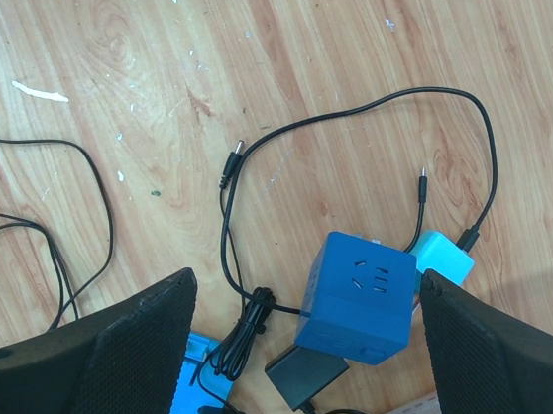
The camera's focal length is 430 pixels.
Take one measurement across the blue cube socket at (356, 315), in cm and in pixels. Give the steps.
True span ≈ 7.7 cm
Opposite edges: (346, 358), (375, 244)
Apparent span = √((375 − 346)² + (358 − 244)²) = 118 px
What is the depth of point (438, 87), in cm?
31.0
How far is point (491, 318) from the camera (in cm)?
9.9
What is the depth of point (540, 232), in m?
0.34
